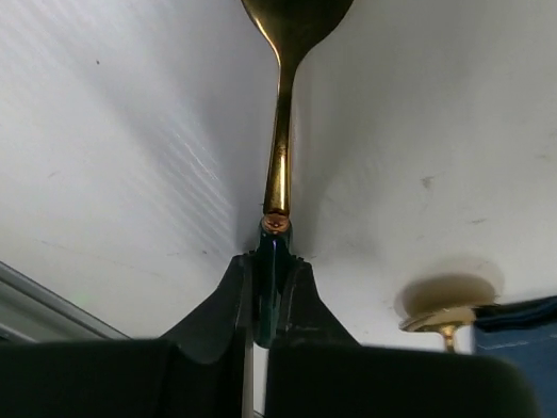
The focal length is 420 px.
What's the depth to point <202, 125> in m? Leave out the unit. Answer: 0.112
Identify the one closer to the camera: point <114, 325> or point <378, 11>. Answer: point <378, 11>
Find the distance between point <67, 107> and the camera. [m] Leave out the unit. Answer: 0.110
